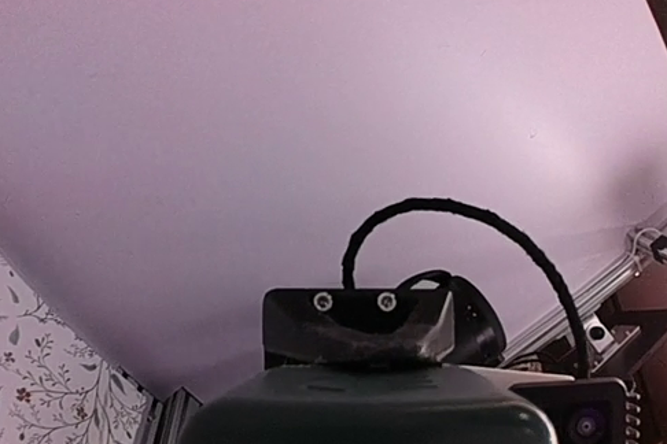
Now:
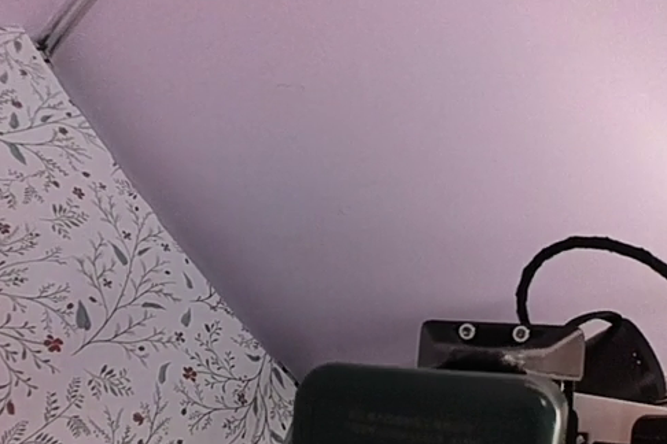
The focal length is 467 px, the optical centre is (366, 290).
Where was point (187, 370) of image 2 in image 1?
[20, 392]
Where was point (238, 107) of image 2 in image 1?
[51, 104]
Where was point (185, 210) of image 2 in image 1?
[8, 218]
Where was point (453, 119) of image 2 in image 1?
[270, 97]
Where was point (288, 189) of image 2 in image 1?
[107, 186]
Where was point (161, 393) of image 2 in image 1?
out of view
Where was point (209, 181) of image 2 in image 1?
[28, 185]
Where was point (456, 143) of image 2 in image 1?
[273, 121]
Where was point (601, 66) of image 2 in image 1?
[427, 32]
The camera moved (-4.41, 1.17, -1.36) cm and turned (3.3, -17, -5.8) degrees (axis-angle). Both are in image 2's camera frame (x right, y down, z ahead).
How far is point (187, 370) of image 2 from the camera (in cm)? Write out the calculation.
Match in image 1: (20, 392)
Lens distortion: too large to triangulate
Depth ≈ 48.0 cm
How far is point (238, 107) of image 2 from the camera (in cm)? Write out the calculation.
Match in image 1: (51, 104)
Lens distortion: too large to triangulate
Depth ≈ 58.0 cm
